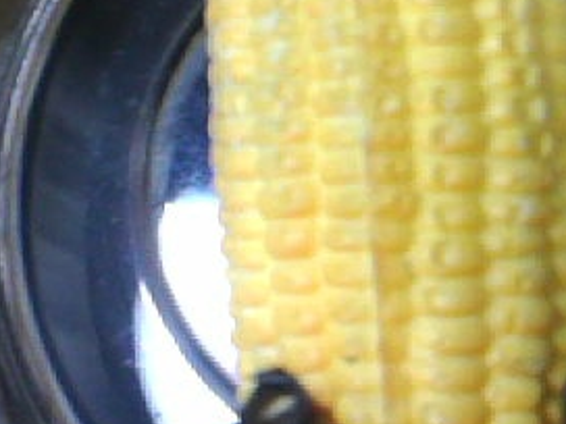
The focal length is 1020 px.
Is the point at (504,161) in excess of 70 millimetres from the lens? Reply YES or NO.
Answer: YES
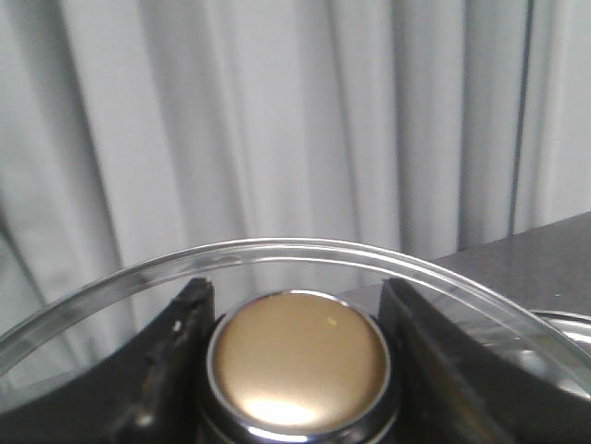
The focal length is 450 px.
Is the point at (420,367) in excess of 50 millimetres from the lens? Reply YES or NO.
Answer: YES
